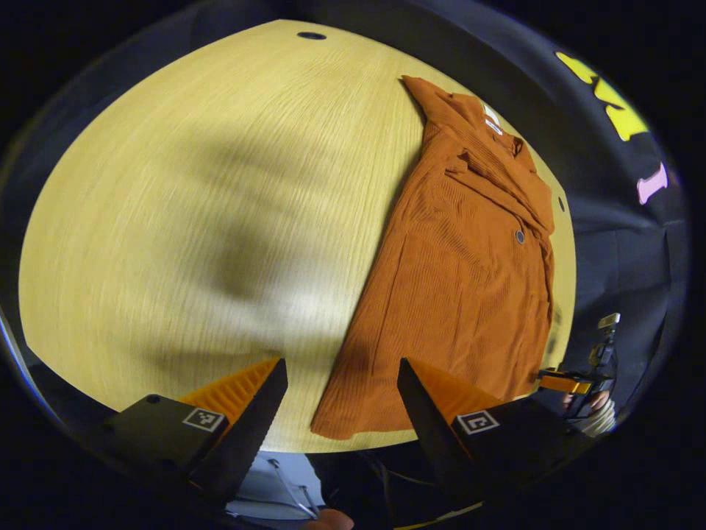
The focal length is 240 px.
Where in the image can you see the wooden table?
[188, 220]

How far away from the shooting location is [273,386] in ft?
0.378

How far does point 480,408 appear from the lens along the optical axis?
75 millimetres

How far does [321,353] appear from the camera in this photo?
0.163 metres

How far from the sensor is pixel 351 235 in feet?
0.584

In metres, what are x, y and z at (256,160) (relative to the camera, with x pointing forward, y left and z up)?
(0.151, 0.072, 0.090)

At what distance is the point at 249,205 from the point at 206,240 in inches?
1.60

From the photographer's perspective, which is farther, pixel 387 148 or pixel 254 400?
pixel 387 148

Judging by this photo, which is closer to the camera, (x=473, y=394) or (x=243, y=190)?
(x=473, y=394)

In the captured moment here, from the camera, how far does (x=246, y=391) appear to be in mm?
92

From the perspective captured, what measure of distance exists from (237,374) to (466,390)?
0.125 meters

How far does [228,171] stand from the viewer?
0.467 ft

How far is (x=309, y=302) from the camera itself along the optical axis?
0.162 metres

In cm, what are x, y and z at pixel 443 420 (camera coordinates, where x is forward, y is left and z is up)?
(7.2, -3.8, -7.3)

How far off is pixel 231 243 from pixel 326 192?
0.270 ft

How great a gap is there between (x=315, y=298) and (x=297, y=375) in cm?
6.8

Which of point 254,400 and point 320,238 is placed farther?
point 320,238

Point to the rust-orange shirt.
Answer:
[468,271]

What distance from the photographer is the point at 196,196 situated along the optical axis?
5.23 inches
